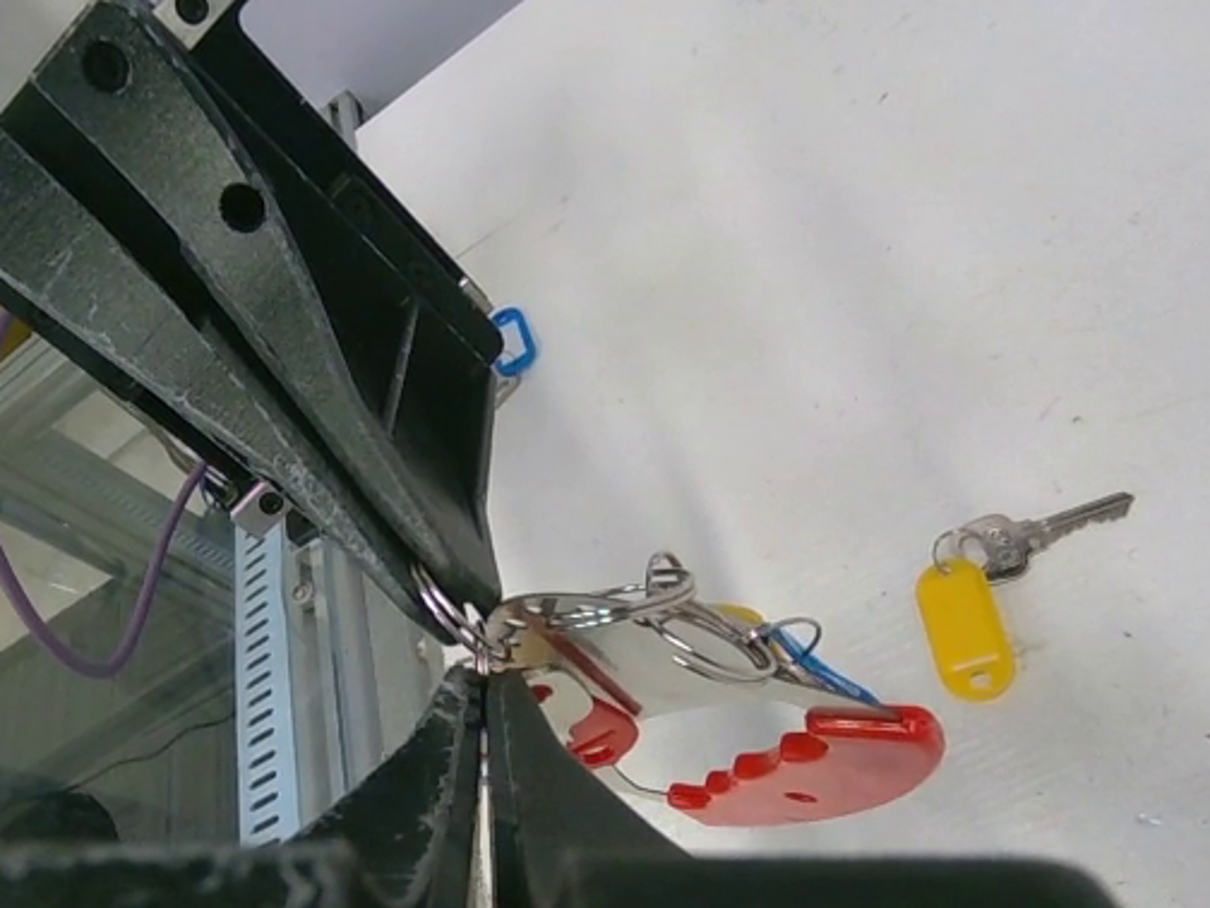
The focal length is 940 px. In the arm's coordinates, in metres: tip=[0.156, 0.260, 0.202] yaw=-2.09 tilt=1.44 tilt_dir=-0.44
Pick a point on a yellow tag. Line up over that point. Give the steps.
Yellow tag: pixel (963, 628)
Going straight down, the gripper lands at: (823, 899)
Error right in the picture ≈ 0.059 m
Error up in the picture ≈ 0.074 m
Picture right, in the arm's axes = (cos(yaw), sin(yaw)) = (cos(-2.09), sin(-2.09)) = (-0.496, -0.868)
Picture up, in the arm's axes = (-sin(yaw), cos(yaw)) = (0.868, -0.496)
Move = error right * picture right + error up * picture up = 0.059 * (-0.496, -0.868) + 0.074 * (0.868, -0.496) = (0.035, -0.088) m
Target = tip + move = (0.156, 0.260) + (0.035, -0.088) = (0.191, 0.172) m
Length of the move = sqrt(0.035^2 + (-0.088)^2) = 0.095 m
Lined up before moving (within 0.02 m)? 0.095 >= 0.02, so no
